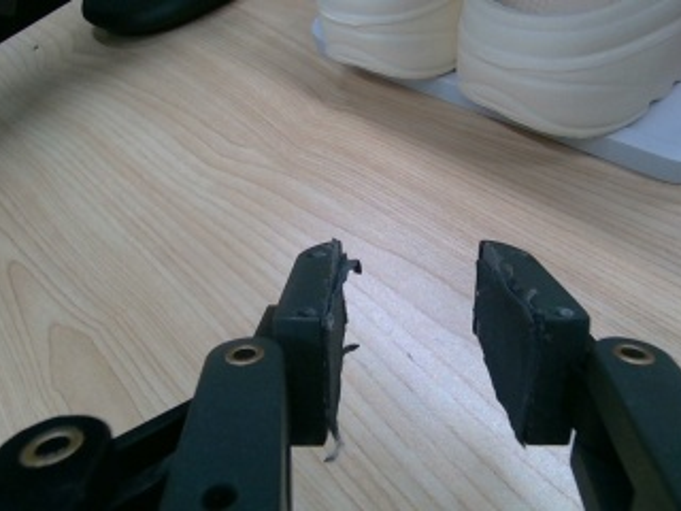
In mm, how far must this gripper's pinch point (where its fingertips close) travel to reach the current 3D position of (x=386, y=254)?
87

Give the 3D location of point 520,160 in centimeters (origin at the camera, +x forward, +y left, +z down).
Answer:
(20.7, -8.3, -4.4)

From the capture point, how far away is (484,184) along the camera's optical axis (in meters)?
0.20

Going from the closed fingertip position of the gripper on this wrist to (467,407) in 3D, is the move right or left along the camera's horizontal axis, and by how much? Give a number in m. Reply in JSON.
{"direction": "right", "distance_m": 0.026}

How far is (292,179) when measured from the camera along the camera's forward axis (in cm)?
23.8

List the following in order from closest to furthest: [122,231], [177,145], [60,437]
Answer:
[60,437] → [122,231] → [177,145]

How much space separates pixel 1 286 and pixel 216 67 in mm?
181

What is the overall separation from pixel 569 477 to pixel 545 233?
0.301 feet

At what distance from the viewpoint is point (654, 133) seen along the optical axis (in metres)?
0.18

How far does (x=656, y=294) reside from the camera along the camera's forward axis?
0.16 metres

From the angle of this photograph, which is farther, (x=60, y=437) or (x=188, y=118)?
(x=188, y=118)

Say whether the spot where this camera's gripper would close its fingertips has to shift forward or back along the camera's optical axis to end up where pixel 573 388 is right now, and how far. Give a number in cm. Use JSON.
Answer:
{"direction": "back", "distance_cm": 3.9}

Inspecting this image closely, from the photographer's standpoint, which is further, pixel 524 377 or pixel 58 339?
pixel 58 339

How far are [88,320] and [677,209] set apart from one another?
25.9 centimetres

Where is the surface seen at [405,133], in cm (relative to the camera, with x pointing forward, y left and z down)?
(23.6, -3.4, -6.3)

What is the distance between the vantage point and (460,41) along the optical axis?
0.19 meters

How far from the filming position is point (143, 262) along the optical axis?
23.3cm

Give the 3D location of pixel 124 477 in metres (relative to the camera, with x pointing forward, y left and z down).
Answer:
(0.064, 0.029, 0.030)

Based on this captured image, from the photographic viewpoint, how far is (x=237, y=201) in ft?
0.79

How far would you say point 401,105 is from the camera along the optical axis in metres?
0.25

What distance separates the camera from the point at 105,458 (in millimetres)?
59

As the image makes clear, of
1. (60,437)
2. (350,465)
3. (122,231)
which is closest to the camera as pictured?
(60,437)

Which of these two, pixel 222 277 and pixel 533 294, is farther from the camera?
pixel 222 277

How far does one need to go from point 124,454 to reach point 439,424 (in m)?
0.11

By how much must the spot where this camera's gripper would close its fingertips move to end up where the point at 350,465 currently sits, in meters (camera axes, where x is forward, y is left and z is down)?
(0.044, 0.014, 0.064)

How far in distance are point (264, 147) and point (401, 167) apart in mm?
80

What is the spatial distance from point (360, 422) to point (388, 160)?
12.6 cm
